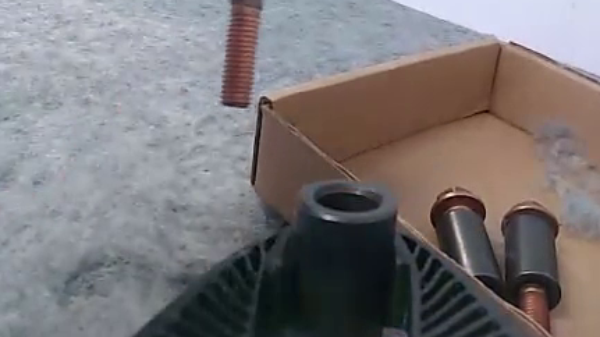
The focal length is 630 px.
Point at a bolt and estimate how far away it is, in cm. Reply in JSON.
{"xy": [528, 224], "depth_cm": 22.4}
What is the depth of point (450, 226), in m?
0.222
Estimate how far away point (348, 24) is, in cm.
41.2
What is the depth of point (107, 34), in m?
0.322
